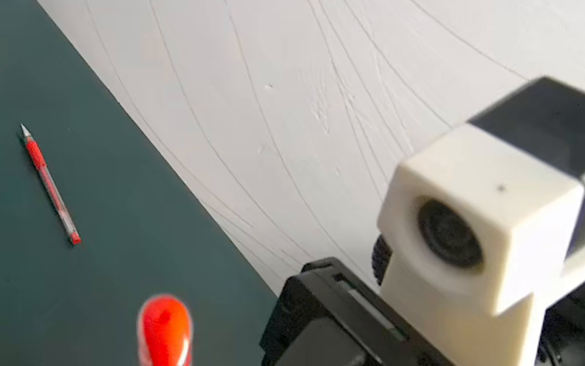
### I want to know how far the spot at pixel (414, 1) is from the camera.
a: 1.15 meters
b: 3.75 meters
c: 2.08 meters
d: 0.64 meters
d

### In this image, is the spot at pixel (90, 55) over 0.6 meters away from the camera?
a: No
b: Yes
b

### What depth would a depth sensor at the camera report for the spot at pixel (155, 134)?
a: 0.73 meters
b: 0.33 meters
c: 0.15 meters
a

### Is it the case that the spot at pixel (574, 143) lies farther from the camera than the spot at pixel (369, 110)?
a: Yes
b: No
b

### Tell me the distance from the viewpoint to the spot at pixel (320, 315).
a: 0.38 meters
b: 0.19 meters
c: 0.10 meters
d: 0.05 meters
b

